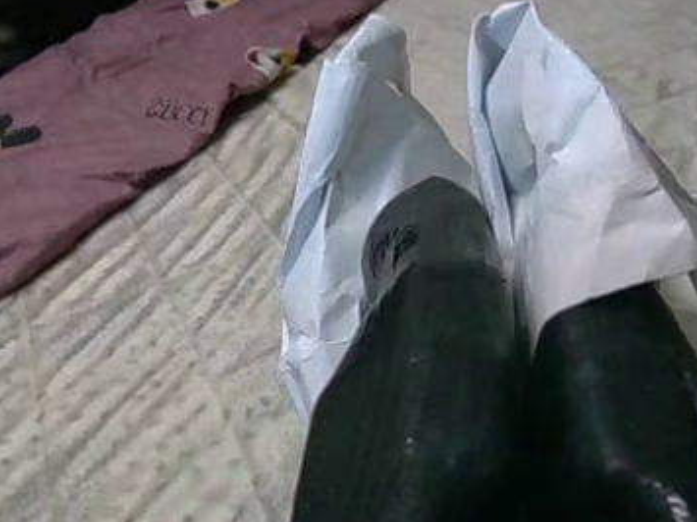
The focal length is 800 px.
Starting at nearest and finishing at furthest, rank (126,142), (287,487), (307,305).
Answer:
(307,305) < (287,487) < (126,142)

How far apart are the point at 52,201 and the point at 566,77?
718 millimetres

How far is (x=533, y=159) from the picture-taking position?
0.316 ft

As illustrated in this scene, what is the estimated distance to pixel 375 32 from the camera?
11.9 cm

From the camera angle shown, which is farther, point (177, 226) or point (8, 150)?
point (8, 150)

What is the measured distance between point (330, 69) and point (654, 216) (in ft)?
0.20

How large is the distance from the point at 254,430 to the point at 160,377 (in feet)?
0.30

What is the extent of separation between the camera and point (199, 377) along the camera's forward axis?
527mm

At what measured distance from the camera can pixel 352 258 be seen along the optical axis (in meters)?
0.10

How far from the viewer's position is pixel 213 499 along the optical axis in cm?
44.3

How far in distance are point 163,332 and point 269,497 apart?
0.603 feet

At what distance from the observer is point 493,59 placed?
116 millimetres

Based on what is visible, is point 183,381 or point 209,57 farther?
point 209,57

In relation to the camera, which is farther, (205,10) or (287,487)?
(205,10)

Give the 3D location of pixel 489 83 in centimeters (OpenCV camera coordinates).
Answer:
(2.1, -2.6, 11.4)

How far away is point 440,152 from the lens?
0.11 m

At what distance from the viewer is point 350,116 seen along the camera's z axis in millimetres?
111

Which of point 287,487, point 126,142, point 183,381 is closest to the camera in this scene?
point 287,487

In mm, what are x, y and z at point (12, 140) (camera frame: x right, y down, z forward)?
(-362, -133, 906)

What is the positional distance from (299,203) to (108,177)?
0.71m

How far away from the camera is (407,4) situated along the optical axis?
1.13m

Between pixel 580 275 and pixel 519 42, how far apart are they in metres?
0.05

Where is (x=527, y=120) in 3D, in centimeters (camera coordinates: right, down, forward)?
(2.3, -1.8, 10.0)
